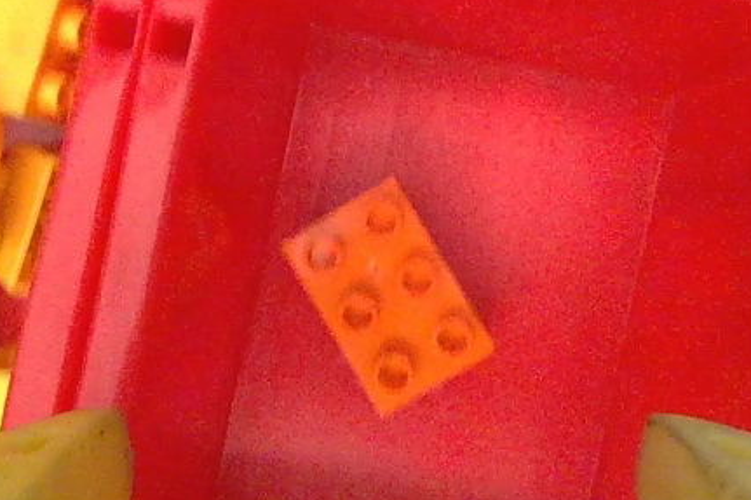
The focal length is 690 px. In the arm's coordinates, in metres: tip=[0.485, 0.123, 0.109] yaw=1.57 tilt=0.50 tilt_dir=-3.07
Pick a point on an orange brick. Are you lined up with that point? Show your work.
Orange brick: pixel (389, 291)
Spot straight below the gripper: (394, 363)
Error right in the image ≈ -0.001 m
Error up in the image ≈ 0.015 m
Image right, in the arm's axes = (cos(yaw), sin(yaw)) = (cos(1.57), sin(1.57)) = (0.001, 1.000)
Image up, in the arm's axes = (-sin(yaw), cos(yaw)) = (-1.000, 0.001)
Move = error right · image right + error up · image up = -0.001 · (0.001, 1.000) + 0.015 · (-1.000, 0.001) = (-0.015, -0.001) m
Goal = tip + move = (0.485, 0.123) + (-0.015, -0.001) = (0.470, 0.122) m
Distance to move = √((-0.015)² + (-0.001)²) = 0.015 m
Lined up (within 0.02 m)? 0.015 < 0.02, so yes
